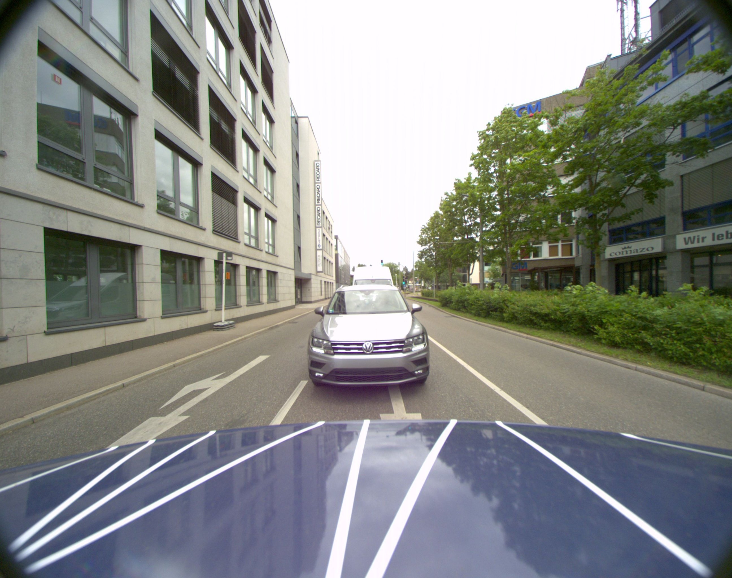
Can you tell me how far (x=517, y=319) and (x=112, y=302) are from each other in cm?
1245

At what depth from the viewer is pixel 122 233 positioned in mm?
6434

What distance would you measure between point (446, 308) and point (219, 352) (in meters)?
15.0

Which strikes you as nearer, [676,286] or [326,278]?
[676,286]

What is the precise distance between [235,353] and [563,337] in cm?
949

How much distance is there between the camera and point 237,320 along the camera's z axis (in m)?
12.0

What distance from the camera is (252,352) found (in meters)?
7.32

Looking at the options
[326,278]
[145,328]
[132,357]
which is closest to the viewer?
[132,357]

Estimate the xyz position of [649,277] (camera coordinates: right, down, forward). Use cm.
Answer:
(1797, -90, 1634)

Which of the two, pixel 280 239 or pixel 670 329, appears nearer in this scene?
pixel 670 329

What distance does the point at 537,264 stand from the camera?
90.9ft

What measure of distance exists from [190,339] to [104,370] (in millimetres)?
3317

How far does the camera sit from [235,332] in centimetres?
1022

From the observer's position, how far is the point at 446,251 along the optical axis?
33.6 m

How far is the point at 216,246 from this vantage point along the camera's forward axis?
34.5 feet

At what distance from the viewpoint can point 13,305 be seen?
443 cm

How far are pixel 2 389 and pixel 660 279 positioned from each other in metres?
27.0

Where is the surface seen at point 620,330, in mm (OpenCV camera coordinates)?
(5784, 886, 5873)

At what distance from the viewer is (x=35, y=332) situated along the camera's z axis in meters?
4.72

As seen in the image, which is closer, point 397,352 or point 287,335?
point 397,352

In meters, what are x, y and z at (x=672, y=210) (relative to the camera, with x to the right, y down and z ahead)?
(15.27, -4.05, 12.86)

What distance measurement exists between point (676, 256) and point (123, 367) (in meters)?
22.2

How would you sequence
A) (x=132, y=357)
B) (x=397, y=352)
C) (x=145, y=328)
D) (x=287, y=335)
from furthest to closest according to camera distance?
(x=287, y=335) > (x=145, y=328) > (x=132, y=357) > (x=397, y=352)
